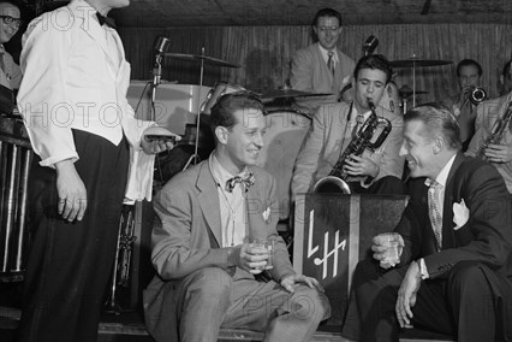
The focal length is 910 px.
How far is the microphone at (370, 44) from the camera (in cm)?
737.1
